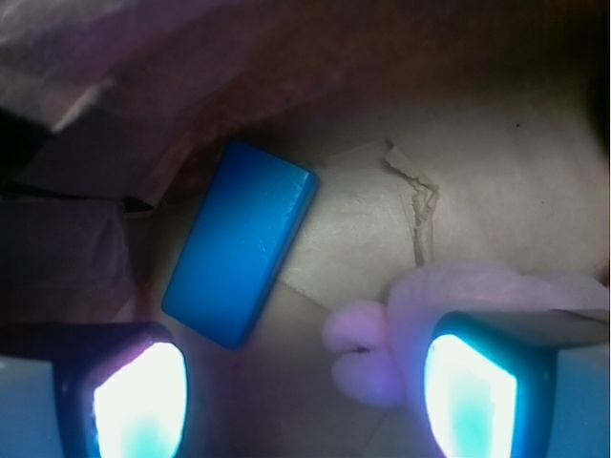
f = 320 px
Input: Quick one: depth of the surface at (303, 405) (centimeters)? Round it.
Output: That's 11 cm.
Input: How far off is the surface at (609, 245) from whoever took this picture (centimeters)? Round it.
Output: Roughly 9 cm.
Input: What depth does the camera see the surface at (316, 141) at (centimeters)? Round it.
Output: Depth: 12 cm.
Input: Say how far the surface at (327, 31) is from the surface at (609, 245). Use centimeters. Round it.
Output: Around 11 cm, point to point.
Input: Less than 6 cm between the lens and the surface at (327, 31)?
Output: No
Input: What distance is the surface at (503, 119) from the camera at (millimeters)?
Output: I'd say 103 mm.
